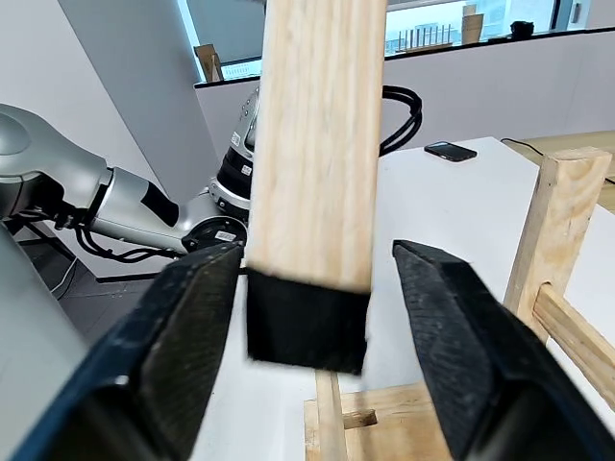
**Question:** How far does the surface at (337, 170) lie from the point of view of this shot? (Unit: cm) Number only.
**Answer:** 10.0

**Question:** Which has the larger depth value, the surface at (341, 245) or the surface at (19, 139)?
**Answer:** surface at (19, 139)

**Question:** How far is the surface at (274, 38) from me, looking through this camera? (Unit: cm) Number only.
**Answer:** 10.1

**Question:** distance from camera to the surface at (289, 37)? (Unit: cm) Number only.
**Answer:** 10.1

**Question:** Calculate the distance from the surface at (289, 37) to the surface at (274, 38). (Unit: cm) Number only.
**Answer:** 0.5

